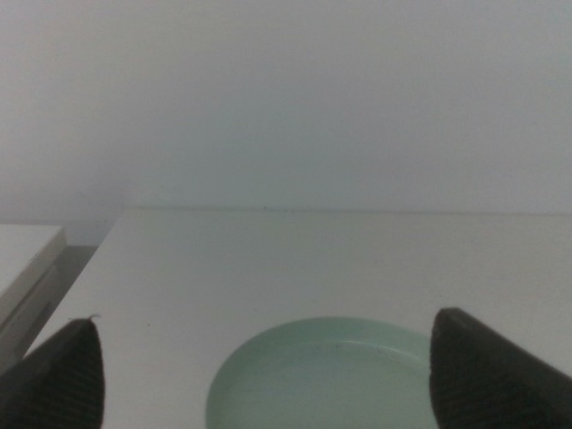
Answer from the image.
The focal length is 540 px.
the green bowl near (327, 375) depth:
39 cm.
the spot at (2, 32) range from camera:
56 cm.
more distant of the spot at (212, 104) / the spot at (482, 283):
The spot at (212, 104).
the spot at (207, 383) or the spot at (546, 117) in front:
The spot at (207, 383).
